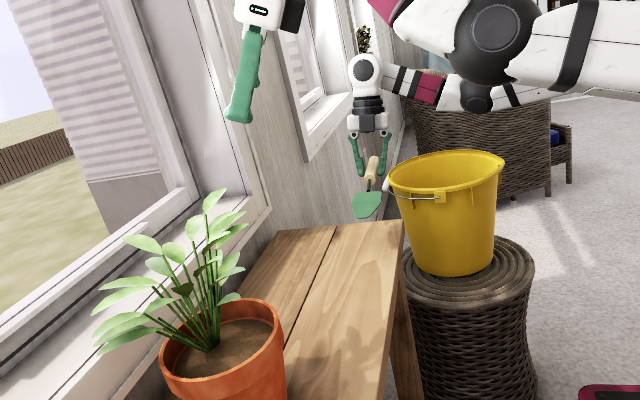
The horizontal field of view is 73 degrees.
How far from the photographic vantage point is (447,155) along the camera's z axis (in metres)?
1.221

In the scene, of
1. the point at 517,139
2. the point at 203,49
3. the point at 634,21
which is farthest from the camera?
the point at 517,139

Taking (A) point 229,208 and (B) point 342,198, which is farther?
(B) point 342,198

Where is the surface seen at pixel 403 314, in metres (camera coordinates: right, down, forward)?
(0.184, 0.253, 0.954)

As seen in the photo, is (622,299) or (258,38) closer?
(258,38)

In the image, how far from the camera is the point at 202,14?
821 mm

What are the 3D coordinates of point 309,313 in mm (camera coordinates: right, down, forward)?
(-17, 184, 699)

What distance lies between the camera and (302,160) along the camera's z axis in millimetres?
1317

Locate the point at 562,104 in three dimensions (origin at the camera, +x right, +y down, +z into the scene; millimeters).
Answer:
(2149, -846, 3827)

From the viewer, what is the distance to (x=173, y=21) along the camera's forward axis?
82.4 cm

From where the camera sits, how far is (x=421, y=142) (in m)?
2.468

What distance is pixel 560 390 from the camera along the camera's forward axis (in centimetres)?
121.9

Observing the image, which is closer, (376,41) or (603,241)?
(603,241)

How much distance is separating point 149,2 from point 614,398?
1227 millimetres

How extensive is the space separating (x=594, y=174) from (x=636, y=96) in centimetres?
241.0

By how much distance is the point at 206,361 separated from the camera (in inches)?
19.52

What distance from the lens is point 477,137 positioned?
212.0 centimetres

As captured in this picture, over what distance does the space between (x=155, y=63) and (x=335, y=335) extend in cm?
62.5

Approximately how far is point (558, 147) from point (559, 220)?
18.23 inches

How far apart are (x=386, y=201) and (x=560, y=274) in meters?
1.173

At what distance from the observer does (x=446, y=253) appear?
3.535 ft

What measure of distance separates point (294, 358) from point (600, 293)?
1398 mm

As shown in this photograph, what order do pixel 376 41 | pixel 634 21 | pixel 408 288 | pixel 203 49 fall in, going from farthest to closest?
1. pixel 376 41
2. pixel 408 288
3. pixel 203 49
4. pixel 634 21
